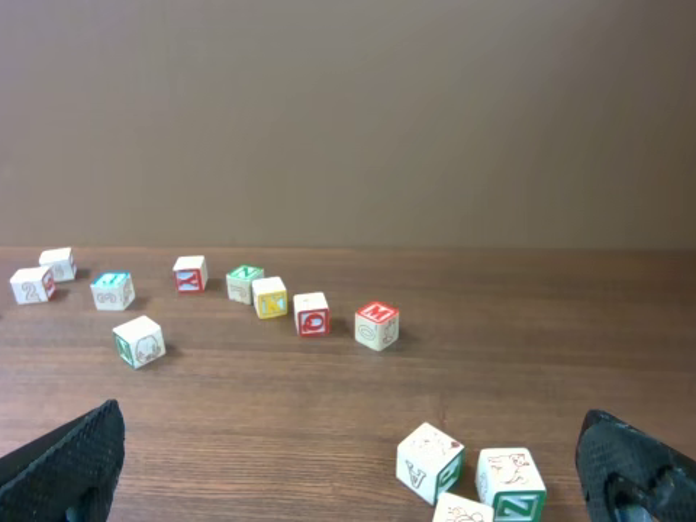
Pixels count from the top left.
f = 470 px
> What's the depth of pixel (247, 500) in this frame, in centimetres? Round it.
That's 29 cm.
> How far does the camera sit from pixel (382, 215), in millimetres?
It's 623 mm away.
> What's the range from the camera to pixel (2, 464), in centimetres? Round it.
It's about 7 cm away.
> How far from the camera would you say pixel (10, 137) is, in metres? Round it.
I'd say 0.59 m.
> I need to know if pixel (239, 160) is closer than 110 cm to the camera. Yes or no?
yes
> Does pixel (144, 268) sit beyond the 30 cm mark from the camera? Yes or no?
yes
